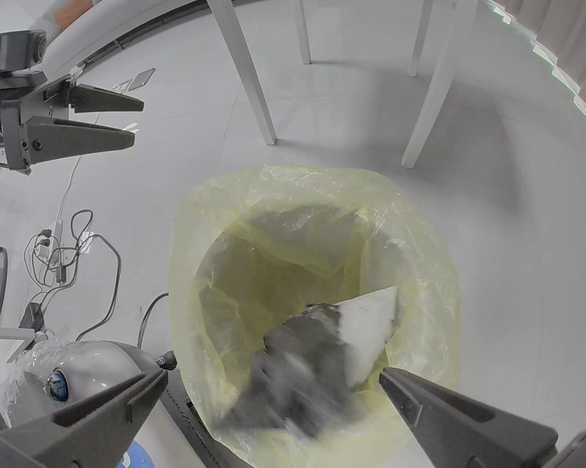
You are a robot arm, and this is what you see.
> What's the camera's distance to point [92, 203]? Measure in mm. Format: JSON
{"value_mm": 629}
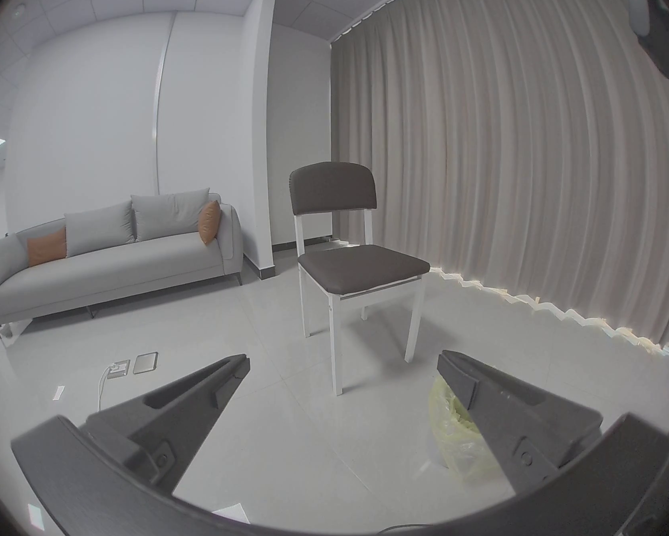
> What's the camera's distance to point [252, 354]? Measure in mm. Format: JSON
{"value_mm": 889}
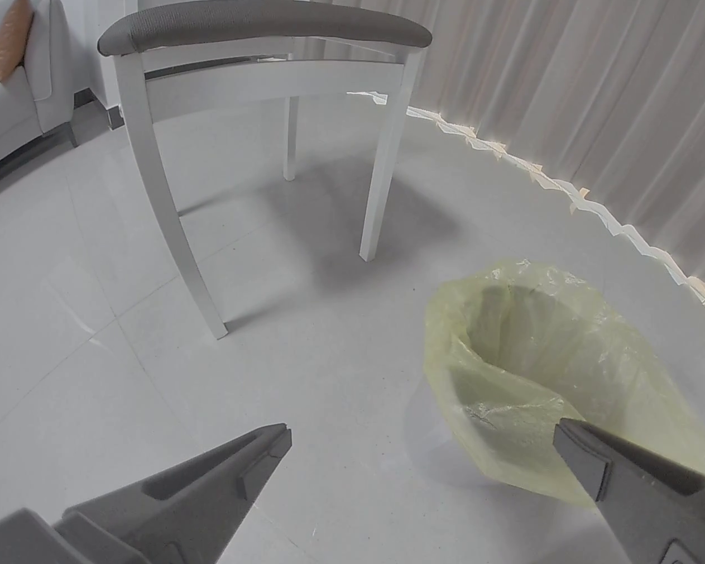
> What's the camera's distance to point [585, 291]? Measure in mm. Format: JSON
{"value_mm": 270}
